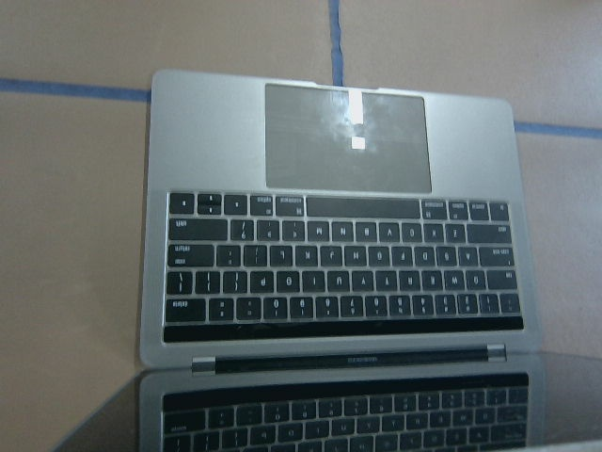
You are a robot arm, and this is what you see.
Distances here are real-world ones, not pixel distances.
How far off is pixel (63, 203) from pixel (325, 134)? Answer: about 20.0 cm
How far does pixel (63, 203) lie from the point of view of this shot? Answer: about 30.6 cm
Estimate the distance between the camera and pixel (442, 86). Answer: about 39.3 cm
